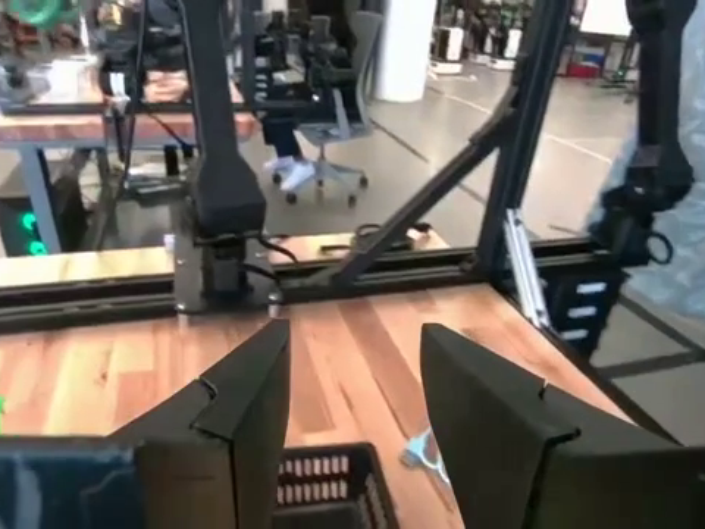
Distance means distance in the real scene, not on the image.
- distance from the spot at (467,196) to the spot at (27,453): 3.43 m
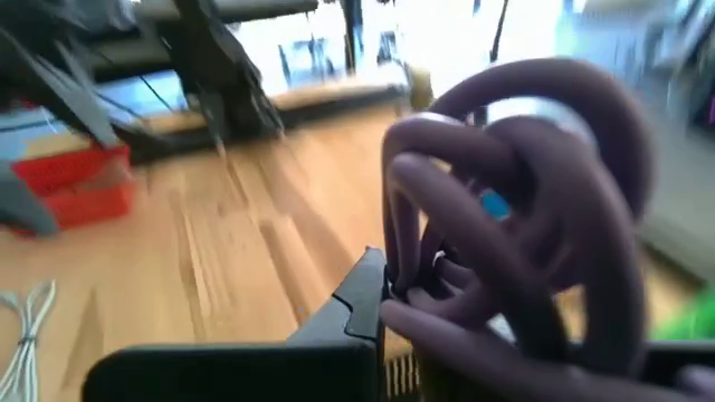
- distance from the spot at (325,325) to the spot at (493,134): 0.04 m
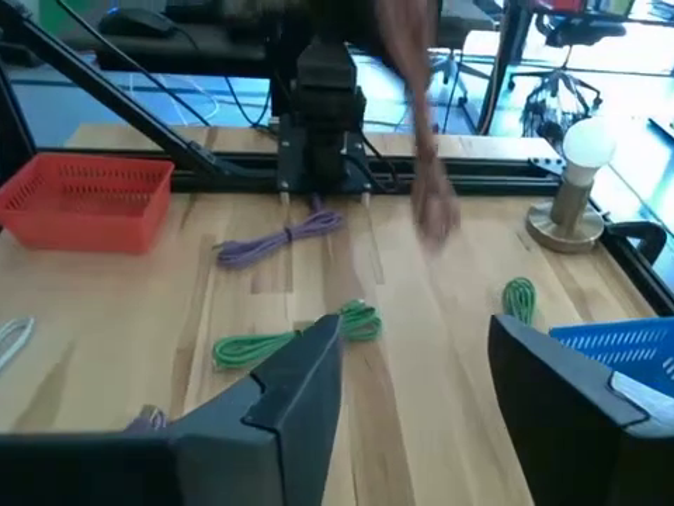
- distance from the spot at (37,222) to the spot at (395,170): 0.43 m
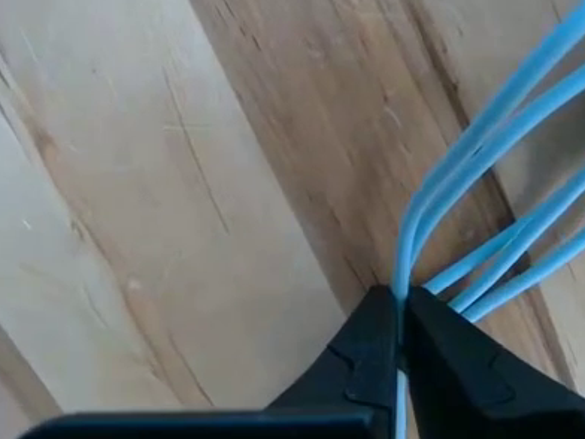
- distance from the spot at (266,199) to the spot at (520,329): 0.06 m
